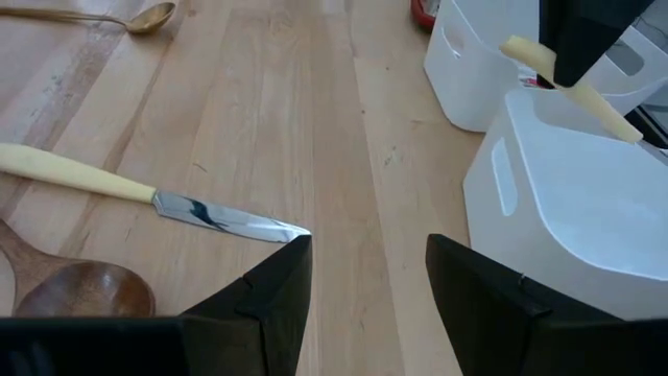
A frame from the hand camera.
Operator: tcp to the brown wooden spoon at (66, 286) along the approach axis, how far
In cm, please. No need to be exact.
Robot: Around 5 centimeters forward.
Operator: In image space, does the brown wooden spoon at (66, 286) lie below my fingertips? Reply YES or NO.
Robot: YES.
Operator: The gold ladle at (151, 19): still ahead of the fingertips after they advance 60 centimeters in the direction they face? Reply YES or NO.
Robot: NO
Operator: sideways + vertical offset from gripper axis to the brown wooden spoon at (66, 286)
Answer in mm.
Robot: It's 152 millimeters to the left and 53 millimeters down.
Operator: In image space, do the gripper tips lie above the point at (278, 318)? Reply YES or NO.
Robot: YES.
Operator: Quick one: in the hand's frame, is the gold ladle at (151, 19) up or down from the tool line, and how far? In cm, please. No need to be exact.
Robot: In the gripper's frame, the vertical correction needed to align with the gold ladle at (151, 19) is 10 centimeters up.
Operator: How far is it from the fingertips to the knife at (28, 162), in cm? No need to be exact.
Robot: Approximately 24 centimeters.
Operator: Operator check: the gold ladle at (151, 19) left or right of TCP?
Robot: Going by the photo, left.
